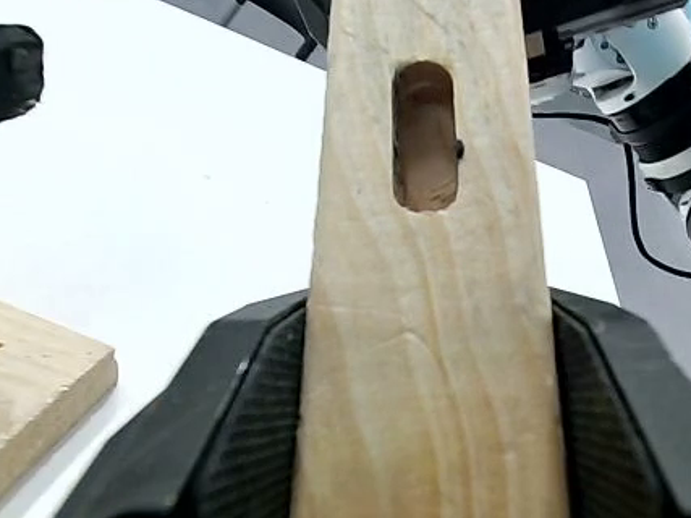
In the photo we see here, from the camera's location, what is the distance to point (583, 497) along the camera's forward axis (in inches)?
2.45

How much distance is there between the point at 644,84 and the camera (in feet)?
0.859

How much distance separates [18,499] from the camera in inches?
7.46

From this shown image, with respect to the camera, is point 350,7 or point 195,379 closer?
point 195,379

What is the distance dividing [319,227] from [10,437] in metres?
0.159

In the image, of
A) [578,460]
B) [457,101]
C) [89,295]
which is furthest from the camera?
[89,295]

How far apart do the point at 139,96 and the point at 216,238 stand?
216 millimetres

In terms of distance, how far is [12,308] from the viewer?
22.6cm

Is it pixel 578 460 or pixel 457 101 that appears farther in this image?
pixel 457 101

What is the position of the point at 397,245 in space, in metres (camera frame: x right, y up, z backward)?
(0.009, 0.002, -0.081)

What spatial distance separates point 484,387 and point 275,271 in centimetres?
26.2

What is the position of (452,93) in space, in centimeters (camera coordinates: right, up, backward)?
(2.0, 3.1, -9.0)

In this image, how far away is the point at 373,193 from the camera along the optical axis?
0.085 m

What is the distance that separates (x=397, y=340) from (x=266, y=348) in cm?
2.0

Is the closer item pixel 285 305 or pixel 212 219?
pixel 285 305

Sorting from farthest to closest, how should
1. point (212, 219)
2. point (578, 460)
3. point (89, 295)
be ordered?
1. point (212, 219)
2. point (89, 295)
3. point (578, 460)

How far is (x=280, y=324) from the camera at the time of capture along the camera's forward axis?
0.249 feet

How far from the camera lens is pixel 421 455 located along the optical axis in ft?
0.229

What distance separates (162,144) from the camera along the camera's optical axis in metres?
0.419

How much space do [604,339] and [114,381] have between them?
0.218 meters

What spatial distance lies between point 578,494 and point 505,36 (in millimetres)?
80

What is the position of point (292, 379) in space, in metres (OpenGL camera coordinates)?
(-0.008, -0.018, -0.076)

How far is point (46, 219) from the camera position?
1.030 ft
